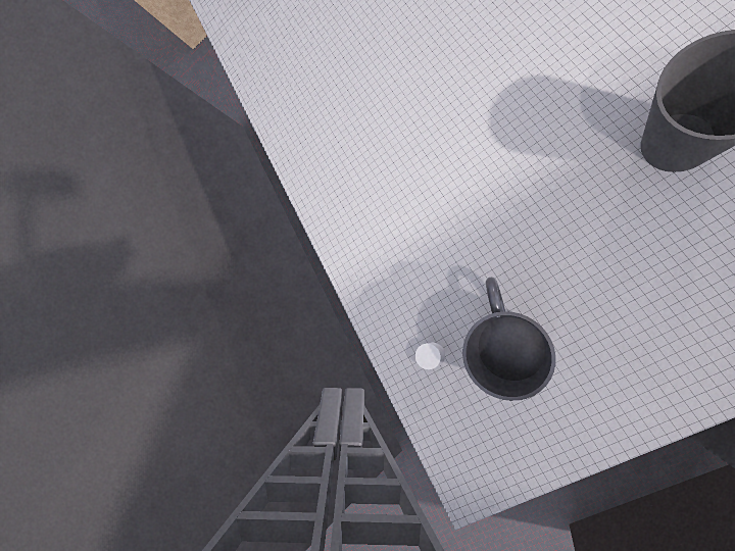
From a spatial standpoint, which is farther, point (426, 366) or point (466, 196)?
point (466, 196)

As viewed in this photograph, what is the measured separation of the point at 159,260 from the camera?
76.6cm

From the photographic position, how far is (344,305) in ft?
1.603

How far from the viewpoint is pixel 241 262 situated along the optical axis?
102.1 cm

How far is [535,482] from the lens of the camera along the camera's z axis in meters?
0.383

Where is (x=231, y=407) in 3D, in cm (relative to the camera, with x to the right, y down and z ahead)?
(-25.8, 25.0, 71.1)

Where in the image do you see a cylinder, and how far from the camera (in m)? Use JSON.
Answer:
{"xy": [430, 355], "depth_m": 0.412}

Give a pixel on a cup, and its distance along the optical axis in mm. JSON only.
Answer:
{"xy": [693, 106], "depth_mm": 356}

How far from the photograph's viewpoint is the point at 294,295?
1174 mm

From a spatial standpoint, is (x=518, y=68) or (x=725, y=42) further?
(x=518, y=68)

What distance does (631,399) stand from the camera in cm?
36.1

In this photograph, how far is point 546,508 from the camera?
3.407 feet

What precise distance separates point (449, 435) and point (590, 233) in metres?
0.264

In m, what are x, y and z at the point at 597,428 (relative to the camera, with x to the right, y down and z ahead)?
(0.225, 0.149, 0.368)

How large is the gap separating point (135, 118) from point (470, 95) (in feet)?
2.986

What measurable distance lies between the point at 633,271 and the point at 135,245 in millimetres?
804

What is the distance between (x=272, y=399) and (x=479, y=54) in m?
0.735

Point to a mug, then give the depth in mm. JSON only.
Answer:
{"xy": [507, 352], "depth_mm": 404}

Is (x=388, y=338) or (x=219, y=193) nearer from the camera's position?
(x=388, y=338)

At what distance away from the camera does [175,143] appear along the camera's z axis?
1.074 m
